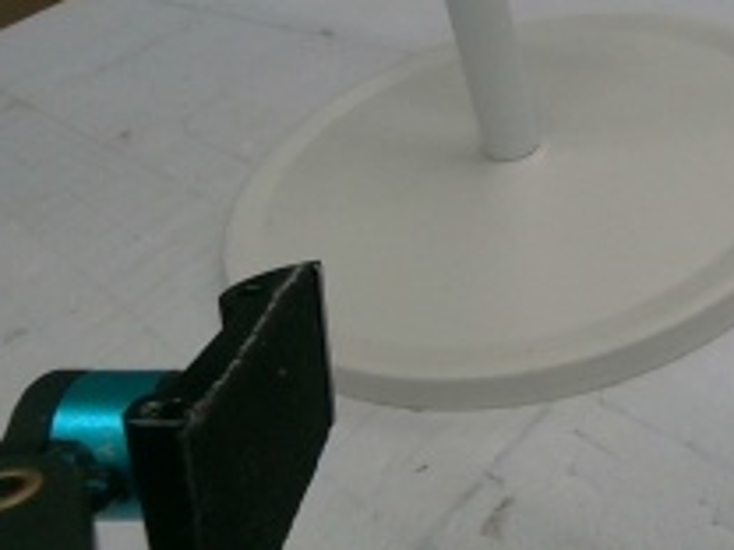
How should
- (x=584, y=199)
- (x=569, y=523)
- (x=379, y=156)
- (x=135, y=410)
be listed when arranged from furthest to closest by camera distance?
(x=379, y=156) → (x=584, y=199) → (x=569, y=523) → (x=135, y=410)

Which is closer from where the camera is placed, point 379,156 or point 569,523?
point 569,523

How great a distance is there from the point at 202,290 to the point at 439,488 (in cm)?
12.8

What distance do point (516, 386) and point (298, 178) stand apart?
0.14 m

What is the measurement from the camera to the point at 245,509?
8.0cm

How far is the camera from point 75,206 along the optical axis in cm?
36.0

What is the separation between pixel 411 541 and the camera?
0.560 feet

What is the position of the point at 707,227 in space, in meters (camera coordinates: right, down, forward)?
(0.093, -0.013, 0.199)

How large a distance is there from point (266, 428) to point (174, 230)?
238 millimetres

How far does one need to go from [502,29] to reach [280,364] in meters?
0.17

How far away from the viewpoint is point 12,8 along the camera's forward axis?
1.50 m

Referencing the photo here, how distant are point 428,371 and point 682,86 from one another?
0.475ft

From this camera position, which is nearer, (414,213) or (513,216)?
(513,216)

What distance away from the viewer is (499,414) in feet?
0.62

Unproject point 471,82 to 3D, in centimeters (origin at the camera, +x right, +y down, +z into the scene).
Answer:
(3.4, -6.2, 24.5)

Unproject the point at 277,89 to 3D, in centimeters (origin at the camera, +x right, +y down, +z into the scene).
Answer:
(-4.2, -9.1, 39.4)

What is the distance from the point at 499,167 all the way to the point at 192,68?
256mm

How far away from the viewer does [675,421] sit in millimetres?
169

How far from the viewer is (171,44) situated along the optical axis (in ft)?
1.64

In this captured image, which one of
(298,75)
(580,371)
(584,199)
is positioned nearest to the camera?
(580,371)

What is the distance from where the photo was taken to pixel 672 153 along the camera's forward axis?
0.23m

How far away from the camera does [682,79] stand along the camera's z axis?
0.850ft
